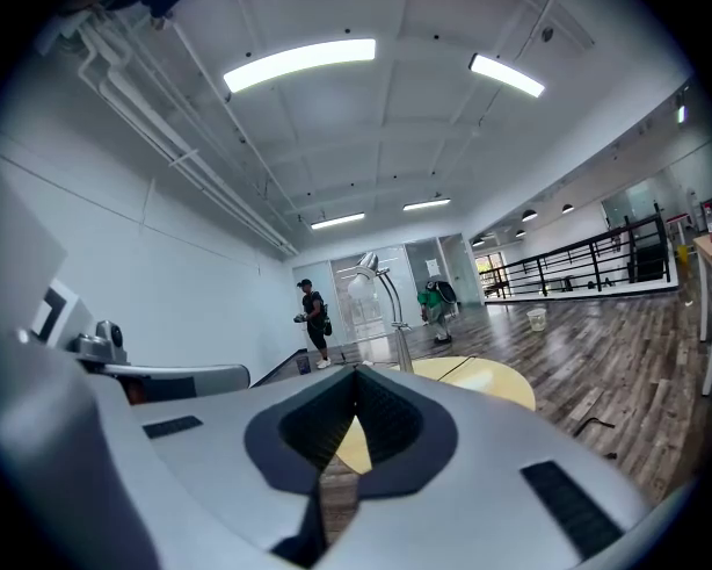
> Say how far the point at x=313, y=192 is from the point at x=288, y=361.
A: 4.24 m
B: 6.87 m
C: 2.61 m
A
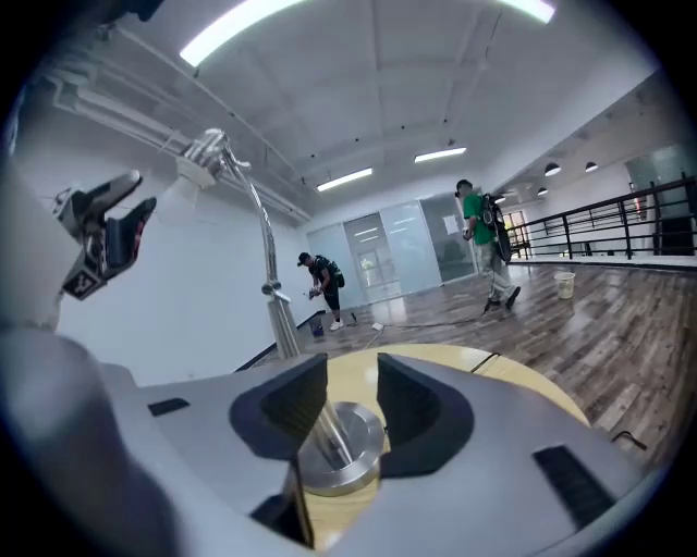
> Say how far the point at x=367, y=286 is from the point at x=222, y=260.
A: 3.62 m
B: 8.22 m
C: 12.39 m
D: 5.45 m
A
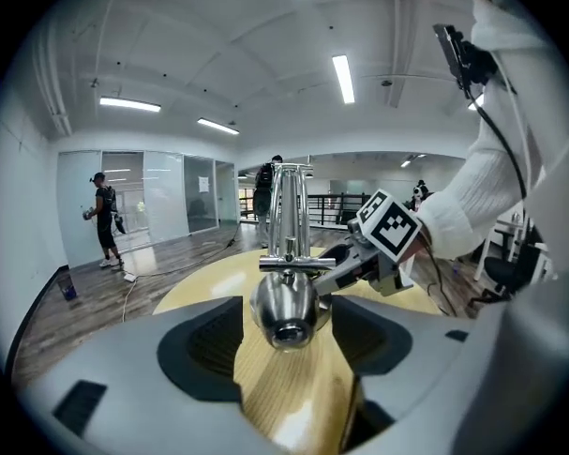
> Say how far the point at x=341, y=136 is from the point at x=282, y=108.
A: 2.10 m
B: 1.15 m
A
